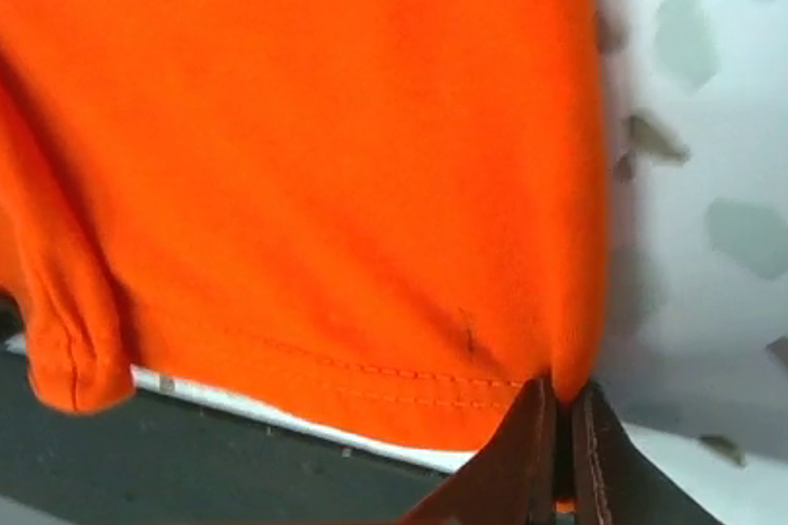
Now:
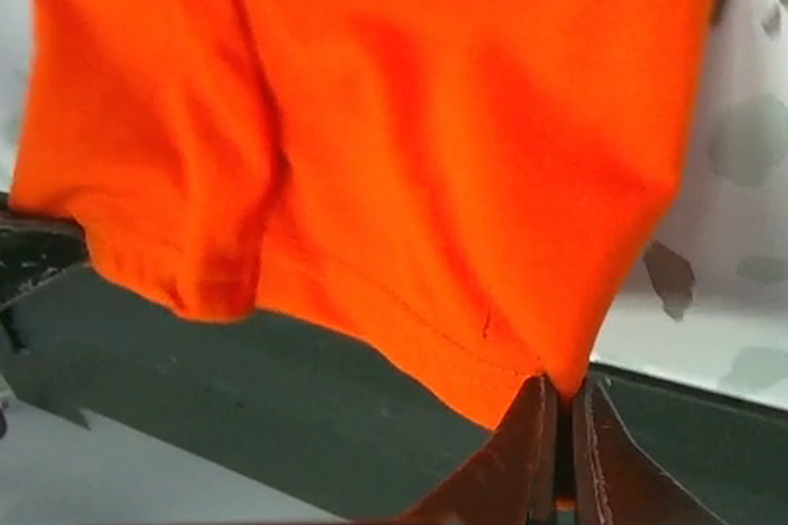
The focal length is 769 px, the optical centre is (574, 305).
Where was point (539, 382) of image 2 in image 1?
on the gripper
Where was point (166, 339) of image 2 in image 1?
[38, 433]
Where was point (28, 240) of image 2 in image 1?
moved
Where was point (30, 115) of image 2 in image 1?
out of view
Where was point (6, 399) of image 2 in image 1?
out of view
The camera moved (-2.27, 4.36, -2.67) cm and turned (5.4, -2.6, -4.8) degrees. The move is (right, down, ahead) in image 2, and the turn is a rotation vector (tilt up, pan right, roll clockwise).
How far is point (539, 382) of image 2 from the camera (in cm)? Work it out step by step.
Match in image 1: it moves with the camera, so can't triangulate
Depth by eye ≈ 14.1 cm
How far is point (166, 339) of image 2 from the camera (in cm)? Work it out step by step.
Match in image 1: (38, 433)
Lens distortion: small
With the camera's turn undone = (38, 433) rotated by (-5.4, 2.6, 4.8) degrees = (68, 460)
Shift in y = 460 − 339 = 121 px
Pixels from centre = 460 − 305 = 155 px
Depth = (focal length × move down − pixels from centre × move ahead) / shift = (769 × 4.36 − 155 × (-2.67)) / 121 = (3352.84 − (-413.85)) / 121 = 3766.69 / 121 = 31.1 cm
